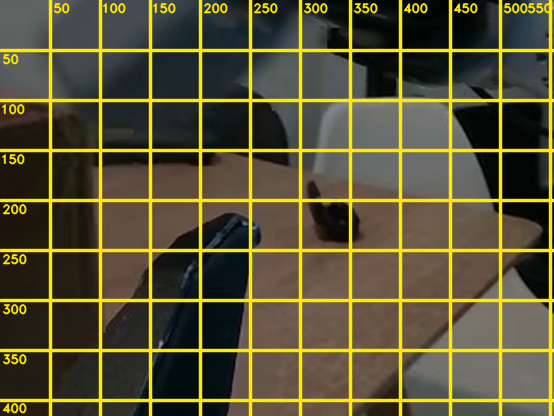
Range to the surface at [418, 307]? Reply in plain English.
About 545 millimetres.

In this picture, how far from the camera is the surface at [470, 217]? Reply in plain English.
737 millimetres or so.

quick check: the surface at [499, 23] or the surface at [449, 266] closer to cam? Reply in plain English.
Pretty sure it's the surface at [499, 23].

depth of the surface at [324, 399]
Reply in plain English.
Roughly 428 millimetres.

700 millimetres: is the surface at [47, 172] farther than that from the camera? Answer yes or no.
no

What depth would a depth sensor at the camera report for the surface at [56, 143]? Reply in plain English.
Maybe 313 millimetres.

